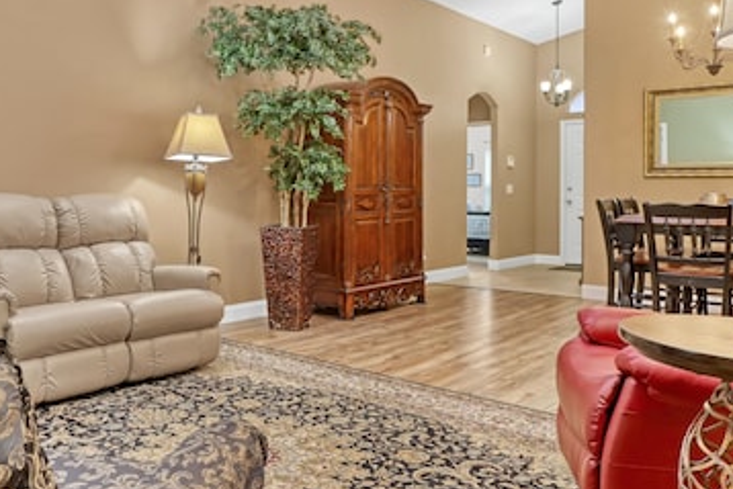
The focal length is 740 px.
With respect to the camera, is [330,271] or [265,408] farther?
[330,271]

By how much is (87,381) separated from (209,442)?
8.27 ft

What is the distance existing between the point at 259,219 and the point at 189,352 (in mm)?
2088

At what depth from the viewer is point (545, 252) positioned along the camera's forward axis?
1071 centimetres

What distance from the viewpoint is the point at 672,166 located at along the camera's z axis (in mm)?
7113

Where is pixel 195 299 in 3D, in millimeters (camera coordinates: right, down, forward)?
(-966, 310, 4131)

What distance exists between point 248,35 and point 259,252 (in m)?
1.80

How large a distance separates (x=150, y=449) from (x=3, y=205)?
70.3 inches

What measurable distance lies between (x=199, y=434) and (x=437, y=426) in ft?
7.18

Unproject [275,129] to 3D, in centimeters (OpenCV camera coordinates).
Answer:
(-68, -85, 540)

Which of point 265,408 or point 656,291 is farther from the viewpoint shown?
point 656,291

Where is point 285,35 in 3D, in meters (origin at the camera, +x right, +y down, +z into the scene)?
(-0.58, -1.51, 5.21)

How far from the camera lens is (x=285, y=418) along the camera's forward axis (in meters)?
3.48

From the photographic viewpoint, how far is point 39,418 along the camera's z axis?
3302 mm

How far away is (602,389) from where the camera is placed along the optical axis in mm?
2321

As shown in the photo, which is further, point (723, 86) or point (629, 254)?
point (723, 86)

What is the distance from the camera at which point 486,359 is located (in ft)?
15.8

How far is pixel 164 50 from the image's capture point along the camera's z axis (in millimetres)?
5112

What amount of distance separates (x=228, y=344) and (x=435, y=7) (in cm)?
485

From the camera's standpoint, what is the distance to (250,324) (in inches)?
227

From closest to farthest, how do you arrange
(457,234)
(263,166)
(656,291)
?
(656,291), (263,166), (457,234)

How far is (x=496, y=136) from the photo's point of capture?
32.0 feet

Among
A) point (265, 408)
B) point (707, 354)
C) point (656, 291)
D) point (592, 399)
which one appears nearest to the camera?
point (707, 354)
